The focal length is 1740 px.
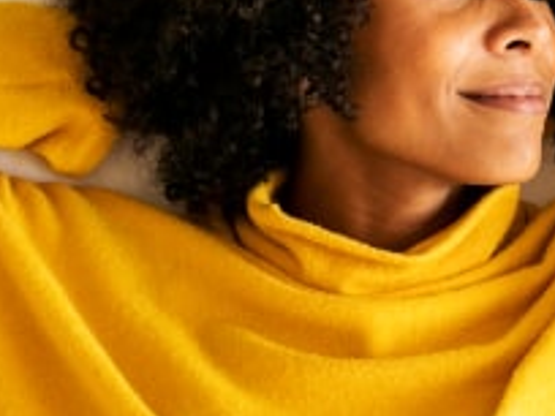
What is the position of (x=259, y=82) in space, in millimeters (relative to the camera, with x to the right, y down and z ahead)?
(-12, -89, 1240)

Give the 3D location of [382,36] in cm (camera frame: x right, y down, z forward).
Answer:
(7, -12, 118)

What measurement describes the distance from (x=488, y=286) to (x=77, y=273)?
292 mm

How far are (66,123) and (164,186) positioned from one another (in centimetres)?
9

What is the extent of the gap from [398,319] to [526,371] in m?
0.10

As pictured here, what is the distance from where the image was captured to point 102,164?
135 cm

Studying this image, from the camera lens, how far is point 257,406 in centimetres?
114

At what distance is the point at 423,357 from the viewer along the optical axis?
1.14m

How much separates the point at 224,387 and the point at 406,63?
0.25 meters

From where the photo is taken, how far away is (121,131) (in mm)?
1302

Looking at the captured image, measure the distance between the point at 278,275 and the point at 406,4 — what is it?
0.21 metres

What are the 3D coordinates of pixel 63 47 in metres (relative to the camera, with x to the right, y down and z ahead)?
(-0.16, -0.12, 1.30)

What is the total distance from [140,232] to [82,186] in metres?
0.09

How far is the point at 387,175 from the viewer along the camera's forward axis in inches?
48.7

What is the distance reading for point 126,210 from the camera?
1.29 metres

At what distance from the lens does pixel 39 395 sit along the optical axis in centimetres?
120

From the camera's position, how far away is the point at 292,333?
3.89 ft

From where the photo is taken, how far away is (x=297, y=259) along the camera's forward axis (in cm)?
121
